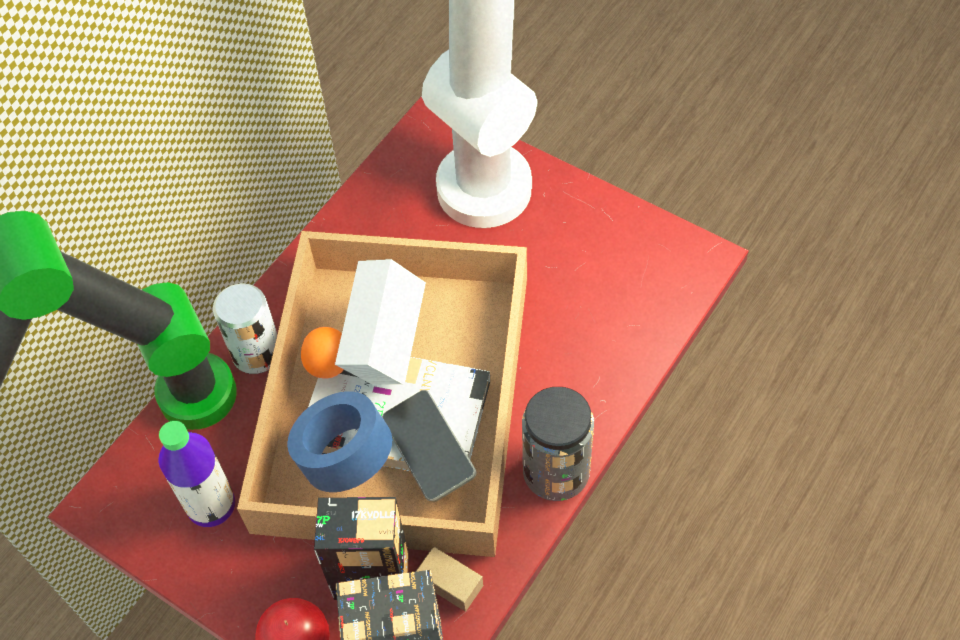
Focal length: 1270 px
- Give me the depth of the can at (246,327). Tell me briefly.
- 5.1 feet.
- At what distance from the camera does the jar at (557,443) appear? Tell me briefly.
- Maybe 4.7 feet.
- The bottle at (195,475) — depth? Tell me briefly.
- Depth: 4.7 feet.
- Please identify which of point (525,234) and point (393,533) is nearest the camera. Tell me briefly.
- point (393,533)
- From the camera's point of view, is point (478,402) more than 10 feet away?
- No
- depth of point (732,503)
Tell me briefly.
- I'd say 8.1 feet.
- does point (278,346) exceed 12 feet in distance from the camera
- No
